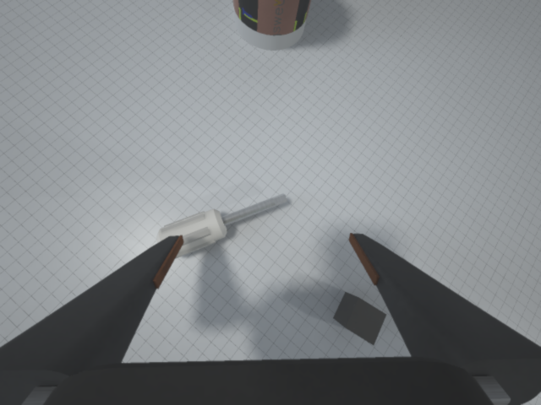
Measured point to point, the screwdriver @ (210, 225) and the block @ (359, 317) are 11.6 cm apart.
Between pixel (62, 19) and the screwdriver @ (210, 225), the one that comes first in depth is the screwdriver @ (210, 225).
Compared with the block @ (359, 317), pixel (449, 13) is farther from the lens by 9.9 cm.
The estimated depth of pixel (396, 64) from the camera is 22.1 cm.
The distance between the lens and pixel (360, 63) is 21.7 cm.
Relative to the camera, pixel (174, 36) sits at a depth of 20.2 cm.
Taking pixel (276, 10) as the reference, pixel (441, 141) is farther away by 3.2 cm.
